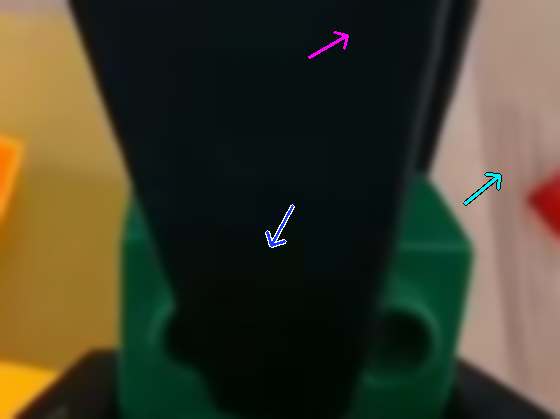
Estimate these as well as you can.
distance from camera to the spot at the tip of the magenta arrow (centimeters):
6.5
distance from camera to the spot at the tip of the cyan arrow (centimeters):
33.1
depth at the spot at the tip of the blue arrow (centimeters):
7.2
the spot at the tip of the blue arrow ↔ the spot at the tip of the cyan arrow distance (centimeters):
27.1
